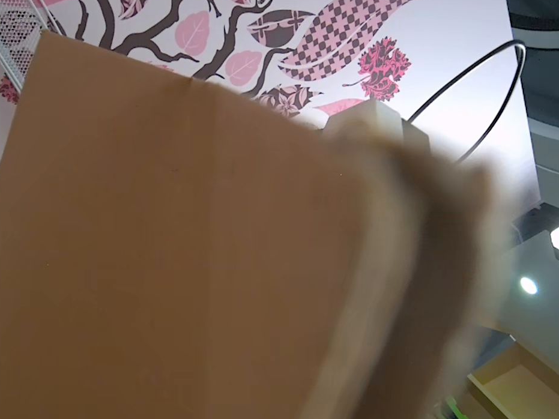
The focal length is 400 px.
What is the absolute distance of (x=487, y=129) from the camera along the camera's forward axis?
770 millimetres

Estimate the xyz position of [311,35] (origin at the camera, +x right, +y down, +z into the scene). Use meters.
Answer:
(0.037, -0.234, 0.636)

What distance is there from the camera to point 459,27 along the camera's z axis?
0.700 metres

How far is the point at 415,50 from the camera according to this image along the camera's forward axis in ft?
2.269

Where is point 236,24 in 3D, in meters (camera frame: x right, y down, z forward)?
(-0.068, -0.244, 0.597)

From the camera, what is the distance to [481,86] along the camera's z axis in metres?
0.743

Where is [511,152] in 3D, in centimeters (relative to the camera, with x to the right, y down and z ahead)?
(38.3, -8.6, 80.1)

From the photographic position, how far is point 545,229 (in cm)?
80.6

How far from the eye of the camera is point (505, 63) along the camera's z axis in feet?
2.427

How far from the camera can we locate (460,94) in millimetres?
737

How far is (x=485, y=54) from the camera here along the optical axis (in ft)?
2.380

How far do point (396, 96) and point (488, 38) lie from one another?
0.152 m

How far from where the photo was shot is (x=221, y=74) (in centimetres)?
61.1
